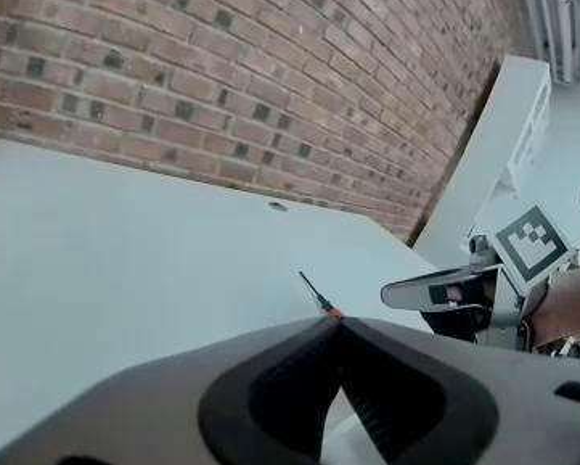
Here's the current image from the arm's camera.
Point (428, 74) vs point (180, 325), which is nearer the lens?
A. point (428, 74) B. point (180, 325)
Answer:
B
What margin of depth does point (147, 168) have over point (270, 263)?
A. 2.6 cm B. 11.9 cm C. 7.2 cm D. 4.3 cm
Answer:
B
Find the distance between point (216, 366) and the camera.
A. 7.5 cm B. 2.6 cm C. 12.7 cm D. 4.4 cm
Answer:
A
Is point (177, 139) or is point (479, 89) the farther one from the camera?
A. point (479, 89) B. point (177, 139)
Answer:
A
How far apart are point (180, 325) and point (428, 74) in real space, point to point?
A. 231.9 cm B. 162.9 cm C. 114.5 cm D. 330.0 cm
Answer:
C
